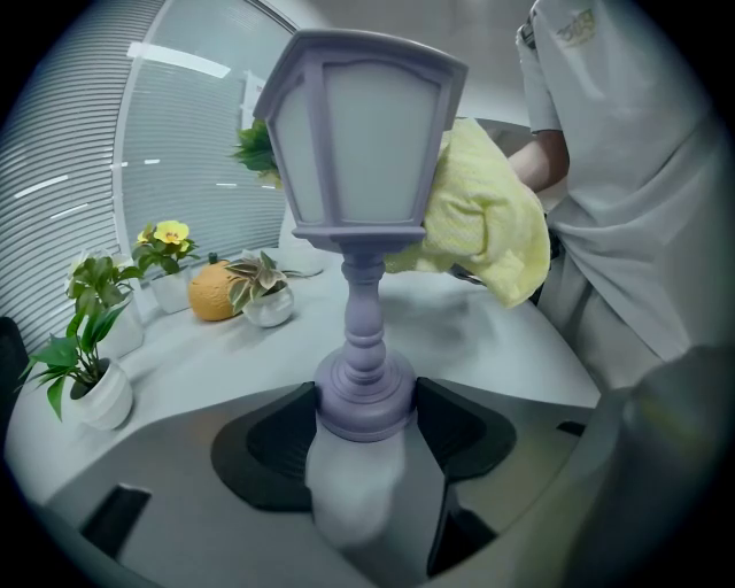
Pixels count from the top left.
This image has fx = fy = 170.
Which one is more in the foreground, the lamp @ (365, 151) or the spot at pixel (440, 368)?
The lamp @ (365, 151)
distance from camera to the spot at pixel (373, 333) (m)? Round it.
~0.07 metres
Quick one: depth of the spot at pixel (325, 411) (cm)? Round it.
~9 centimetres
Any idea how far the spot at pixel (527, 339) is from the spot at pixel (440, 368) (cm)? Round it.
~13 centimetres
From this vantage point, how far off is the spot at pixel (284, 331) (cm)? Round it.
~18 centimetres
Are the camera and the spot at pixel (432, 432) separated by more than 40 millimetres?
Yes
